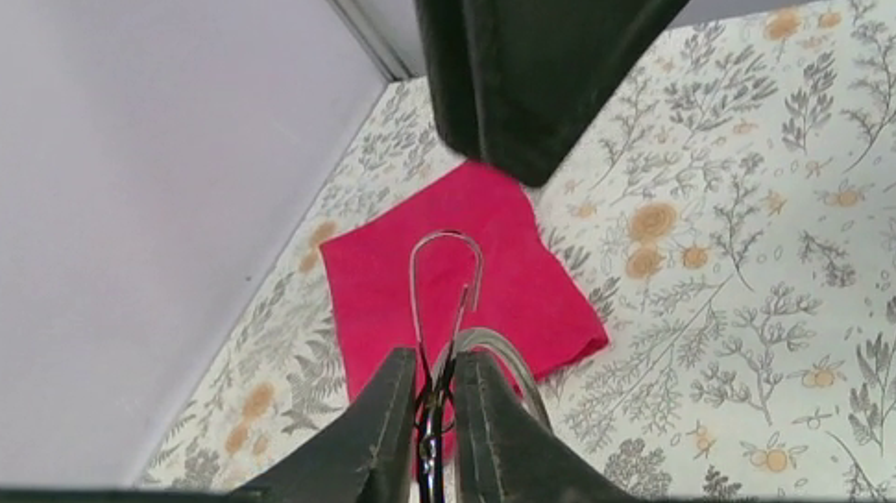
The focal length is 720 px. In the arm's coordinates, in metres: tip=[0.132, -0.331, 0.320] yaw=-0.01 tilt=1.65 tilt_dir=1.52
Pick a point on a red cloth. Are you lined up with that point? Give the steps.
Red cloth: pixel (529, 307)
Spot straight below the gripper: below the picture
Error right in the picture ≈ -0.087 m
Error up in the picture ≈ 0.282 m
Picture right, in the arm's axes = (cos(yaw), sin(yaw)) = (cos(-0.01), sin(-0.01)) = (1.000, -0.010)
Picture up, in the arm's axes = (-sin(yaw), cos(yaw)) = (0.010, 1.000)
Move = error right × picture right + error up × picture up = -0.087 × (1.000, -0.010) + 0.282 × (0.010, 1.000) = (-0.084, 0.283) m
Goal = tip + move = (0.132, -0.331) + (-0.084, 0.283) = (0.048, -0.048) m
Length of the move = √((-0.084)² + 0.283²) = 0.295 m
Lined up (within 0.02 m)? 0.295 ≥ 0.02, so no
